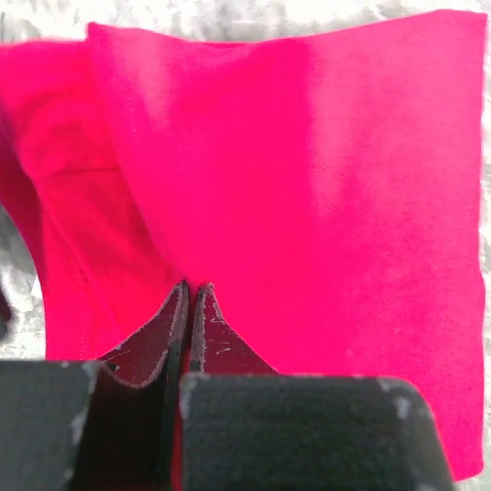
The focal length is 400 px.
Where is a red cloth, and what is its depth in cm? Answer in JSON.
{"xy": [310, 164], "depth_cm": 19.3}
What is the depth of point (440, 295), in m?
0.202
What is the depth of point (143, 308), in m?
0.207
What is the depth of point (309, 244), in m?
0.198
